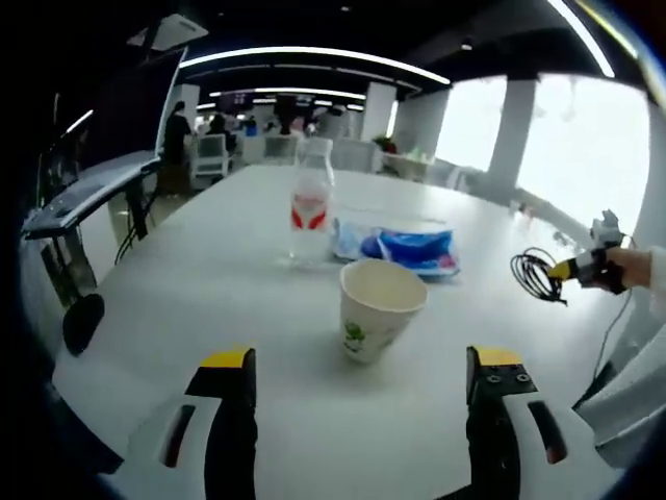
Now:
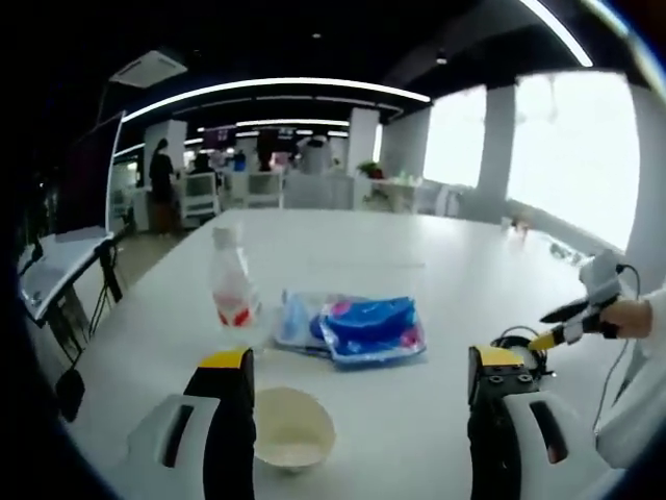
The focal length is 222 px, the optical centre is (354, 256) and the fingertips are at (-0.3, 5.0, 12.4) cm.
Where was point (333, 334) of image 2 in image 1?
[387, 249]
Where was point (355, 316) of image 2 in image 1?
[400, 240]
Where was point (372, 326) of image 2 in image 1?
[416, 247]
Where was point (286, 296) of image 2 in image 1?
[338, 222]
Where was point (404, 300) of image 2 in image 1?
[439, 234]
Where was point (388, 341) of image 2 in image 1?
[428, 261]
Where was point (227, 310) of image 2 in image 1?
[305, 212]
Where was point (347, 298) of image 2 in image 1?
[388, 230]
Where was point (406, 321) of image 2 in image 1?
[442, 248]
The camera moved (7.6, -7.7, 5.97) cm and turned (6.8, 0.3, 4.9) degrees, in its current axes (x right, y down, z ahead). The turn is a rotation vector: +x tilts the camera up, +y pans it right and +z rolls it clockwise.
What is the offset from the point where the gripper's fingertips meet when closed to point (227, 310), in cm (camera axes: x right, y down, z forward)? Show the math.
In image 1: (305, 212)
Lens distortion: too large to triangulate
Depth by eye: about 21.0 cm
Right of the camera: about -14.1 cm
Down from the camera: about 6.0 cm
From the fingertips = (right, down, depth) - fingertips = (-14.1, 6.0, 21.0) - (-0.3, 5.0, 12.4) = (-13.8, 1.0, 8.6) cm
If I closed now, would that point be between the fingertips? no
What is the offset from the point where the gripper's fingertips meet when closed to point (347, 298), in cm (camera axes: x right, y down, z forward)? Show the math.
In image 1: (388, 230)
Lens distortion: small
Corrected for the turn = (388, 230) rotated by (-6.8, -0.3, -4.9) degrees = (385, 254)
Parallax in y = 254 - 298 = -44 px
Pixels from centre = 254 - 256 = -2 px
Depth = (focal length * move down - pixels from centre * move ahead) / parallax = (222 * (-7.7) - (-2) * 5.97) / (-44) = (-1709.4 - (-11.94)) / (-44) = -1697.46 / (-44) = 38.6 cm
Right of the camera = (x - centre x) * depth / focal length = (347 - 354) * 38.6 / 222 = -1.2 cm
Down from the camera = (y - centre y) * depth / focal length = (298 - 256) * 38.6 / 222 = 7.3 cm
From the fingertips = (right, down, depth) - fingertips = (-1.2, 7.3, 38.6) - (-0.3, 5.0, 12.4) = (-0.9, 2.3, 26.2) cm
If I closed now, would that point be between the fingertips? no
